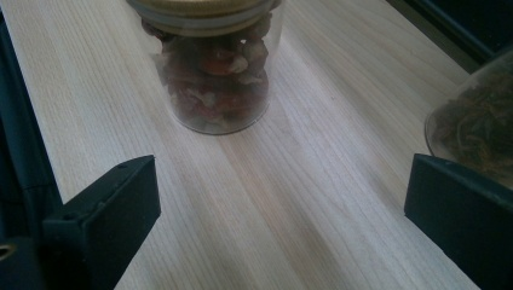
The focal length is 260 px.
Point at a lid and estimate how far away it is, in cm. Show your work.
Position in the image: (184, 17)
Opposite edges: (143, 18), (259, 18)
Apparent span = 259 - 143 = 116 px
True span ≈ 3.7 cm
Distance from the camera = focal length · true span / apparent span = 260 · 3.7 / 116 = 8.3 cm
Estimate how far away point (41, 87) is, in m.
0.157
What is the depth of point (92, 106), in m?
0.153
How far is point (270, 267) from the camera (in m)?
0.122
